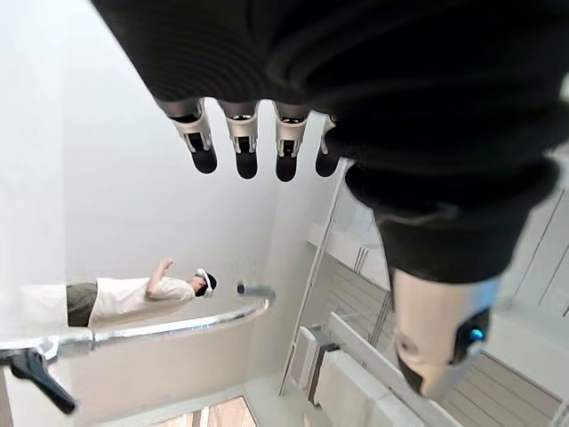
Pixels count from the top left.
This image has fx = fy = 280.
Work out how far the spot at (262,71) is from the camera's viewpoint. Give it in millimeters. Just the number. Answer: 63
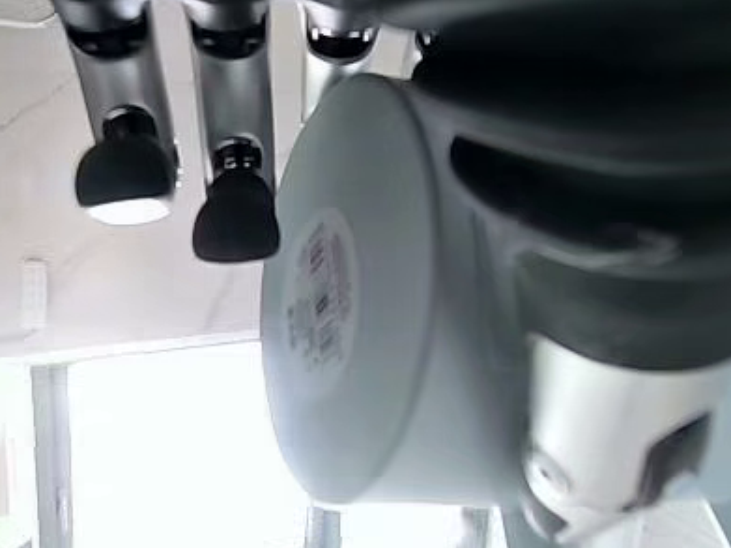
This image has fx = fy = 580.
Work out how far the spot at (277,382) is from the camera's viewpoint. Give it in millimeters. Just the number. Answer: 130
